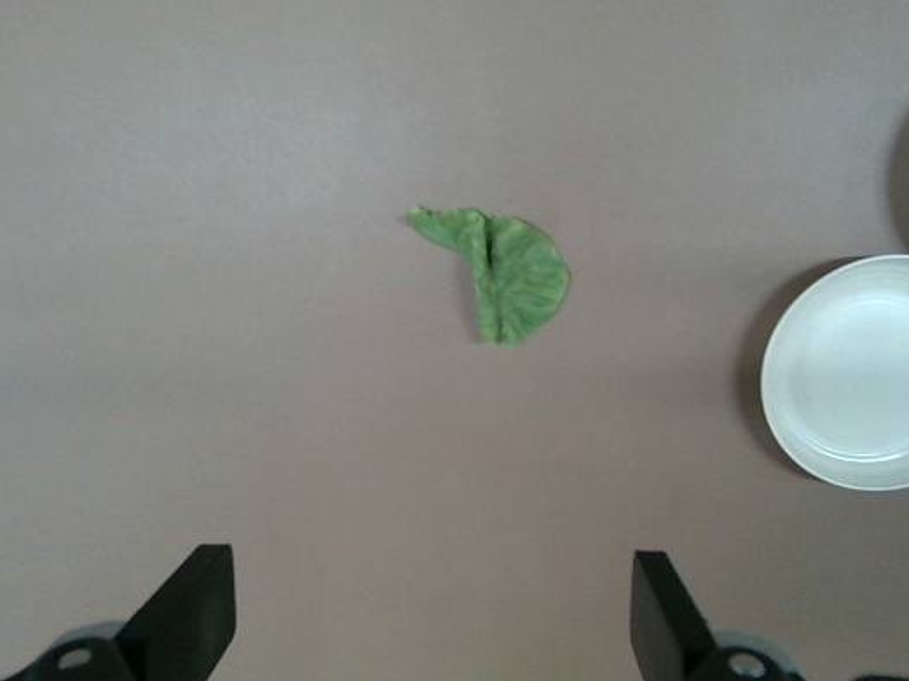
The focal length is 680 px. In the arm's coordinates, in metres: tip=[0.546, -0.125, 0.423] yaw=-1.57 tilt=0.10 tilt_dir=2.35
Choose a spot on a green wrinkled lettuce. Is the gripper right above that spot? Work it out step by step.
Green wrinkled lettuce: at (519, 273)
Going straight down, the gripper lands at: (500, 322)
Offset right in the image ≈ 0.016 m
Offset up in the image ≈ 0.043 m
Image right, in the arm's axes = (cos(yaw), sin(yaw)) = (cos(-1.57), sin(-1.57)) = (0.001, -1.000)
Image up, in the arm's axes = (-sin(yaw), cos(yaw)) = (1.000, 0.001)
Move = offset right × image right + offset up × image up = 0.016 × (0.001, -1.000) + 0.043 × (1.000, 0.001) = (0.043, -0.016) m
Target = tip + move = (0.546, -0.125) + (0.043, -0.016) = (0.589, -0.141) m
Distance to move = √(0.043² + (-0.016)²) = 0.046 m
Lined up (within 0.02 m)? 0.046 ≥ 0.02, so no
